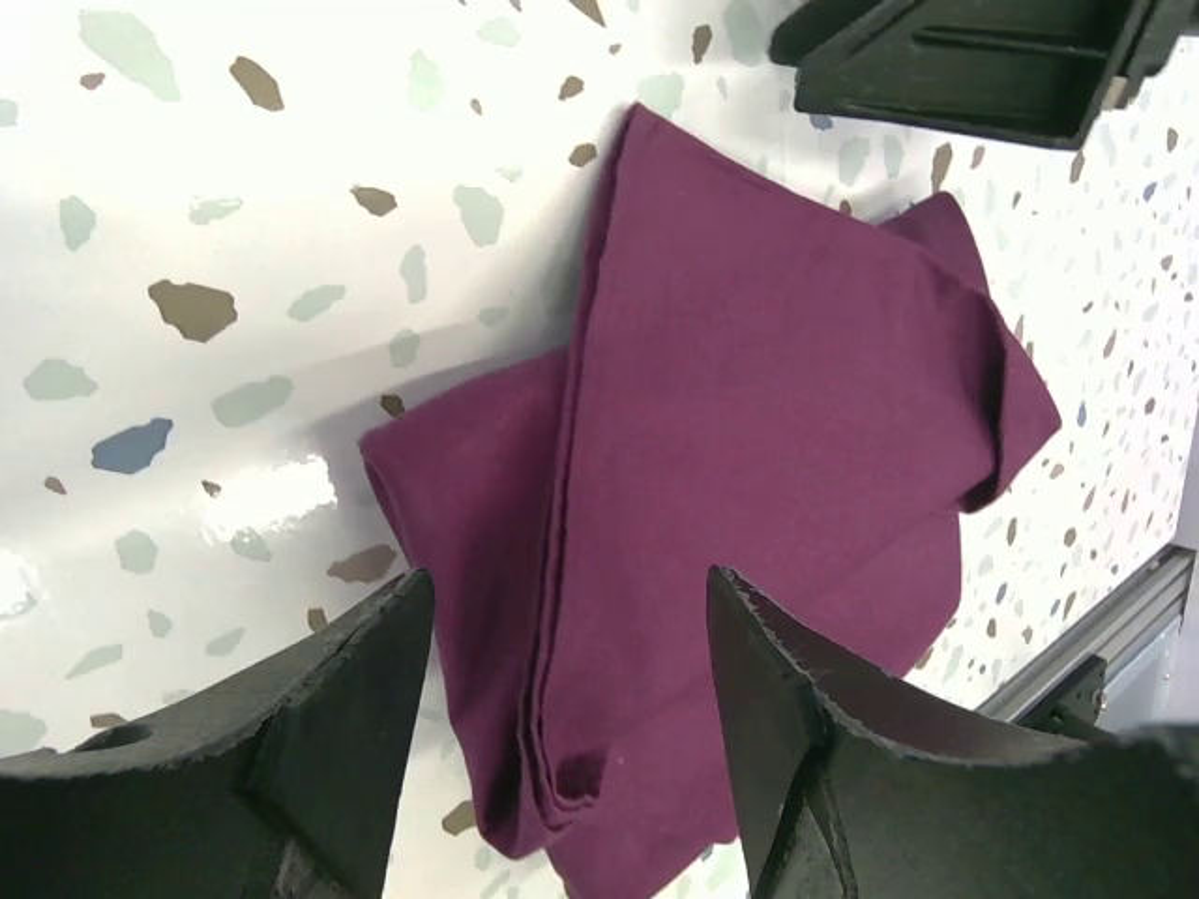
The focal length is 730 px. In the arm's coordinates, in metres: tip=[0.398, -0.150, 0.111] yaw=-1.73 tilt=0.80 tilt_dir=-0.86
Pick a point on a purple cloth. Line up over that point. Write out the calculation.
Purple cloth: pixel (784, 394)
Going straight down, the gripper lands at: (457, 500)
Offset right in the image ~ 0.122 m
Offset up in the image ~ 0.017 m
Image right, in the arm's axes = (cos(yaw), sin(yaw)) = (cos(-1.73), sin(-1.73)) = (-0.159, -0.987)
Image up, in the arm's axes = (-sin(yaw), cos(yaw)) = (0.987, -0.159)
Move = offset right * image right + offset up * image up = 0.122 * (-0.159, -0.987) + 0.017 * (0.987, -0.159) = (-0.003, -0.123) m
New position = tip + move = (0.398, -0.150) + (-0.003, -0.123) = (0.395, -0.273) m
Distance to move = sqrt((-0.003)**2 + (-0.123)**2) = 0.123 m
Lined up before moving (within 0.02 m)? 0.123 >= 0.02, so no
